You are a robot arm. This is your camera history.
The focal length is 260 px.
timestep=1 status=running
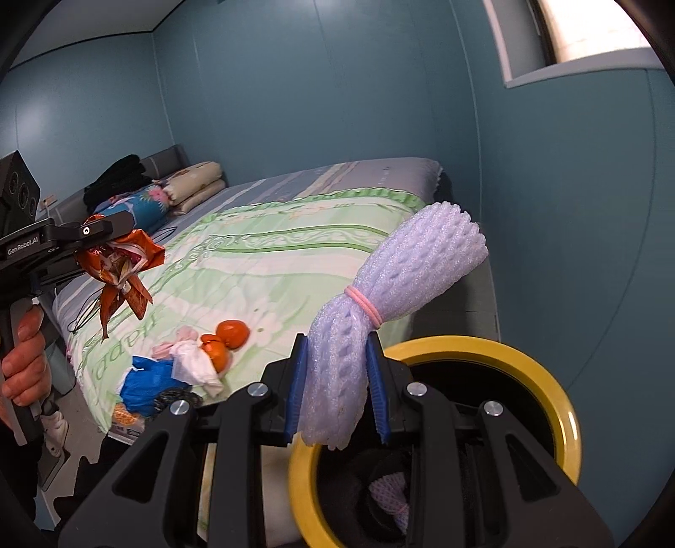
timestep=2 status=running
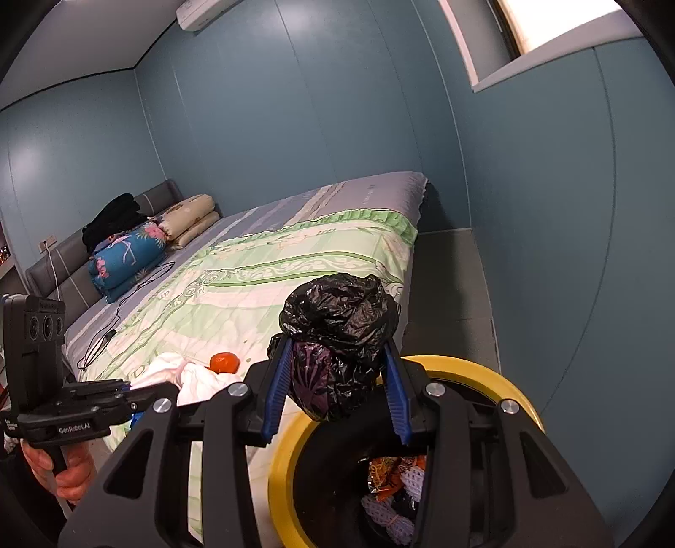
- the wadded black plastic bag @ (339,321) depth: 103 millimetres
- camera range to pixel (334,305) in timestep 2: 106 millimetres
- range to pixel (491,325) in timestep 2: 893 millimetres
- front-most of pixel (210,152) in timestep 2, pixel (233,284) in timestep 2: Pixel (233,284) in timestep 2
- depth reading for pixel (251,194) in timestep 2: 2030 millimetres
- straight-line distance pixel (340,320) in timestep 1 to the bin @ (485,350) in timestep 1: 210 millimetres
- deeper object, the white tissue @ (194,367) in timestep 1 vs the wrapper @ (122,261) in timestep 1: The white tissue
